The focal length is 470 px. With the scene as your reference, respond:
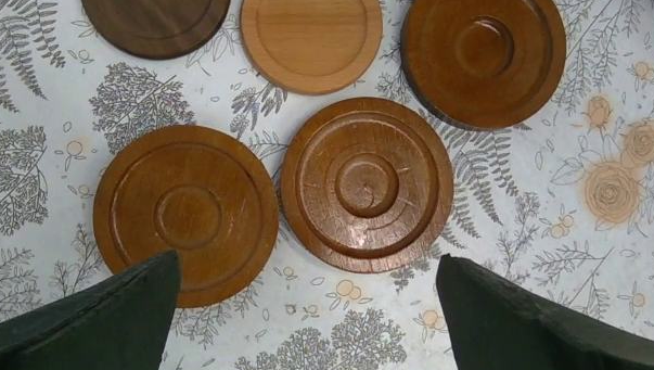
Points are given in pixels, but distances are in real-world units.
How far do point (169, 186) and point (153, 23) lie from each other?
0.329 ft

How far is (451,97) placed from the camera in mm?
303

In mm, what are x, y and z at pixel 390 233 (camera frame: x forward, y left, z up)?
(297, -40, -31)

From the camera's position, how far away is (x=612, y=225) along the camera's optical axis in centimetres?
32.2

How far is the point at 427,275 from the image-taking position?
11.95 inches

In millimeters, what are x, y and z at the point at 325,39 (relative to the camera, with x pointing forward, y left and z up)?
(299, 1, 91)

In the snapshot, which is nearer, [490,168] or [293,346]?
[293,346]

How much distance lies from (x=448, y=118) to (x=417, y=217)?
0.219 ft

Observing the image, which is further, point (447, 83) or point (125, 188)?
point (447, 83)

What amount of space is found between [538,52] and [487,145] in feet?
0.225

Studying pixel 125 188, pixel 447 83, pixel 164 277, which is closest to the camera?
pixel 164 277

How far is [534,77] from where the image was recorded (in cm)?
31.1

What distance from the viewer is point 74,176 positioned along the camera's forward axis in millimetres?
279

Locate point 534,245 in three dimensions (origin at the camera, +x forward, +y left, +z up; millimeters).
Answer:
(314, -139, -41)

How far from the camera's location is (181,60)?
291mm

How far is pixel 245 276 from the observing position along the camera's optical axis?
278 mm

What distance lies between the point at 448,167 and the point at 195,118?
0.529 ft

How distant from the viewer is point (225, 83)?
0.294 m

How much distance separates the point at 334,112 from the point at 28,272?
0.687 feet

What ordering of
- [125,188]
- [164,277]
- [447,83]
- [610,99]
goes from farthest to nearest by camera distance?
[610,99] → [447,83] → [125,188] → [164,277]

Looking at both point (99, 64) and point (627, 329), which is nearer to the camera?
point (99, 64)

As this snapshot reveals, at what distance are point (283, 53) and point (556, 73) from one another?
0.587ft

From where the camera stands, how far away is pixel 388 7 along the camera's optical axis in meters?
0.310
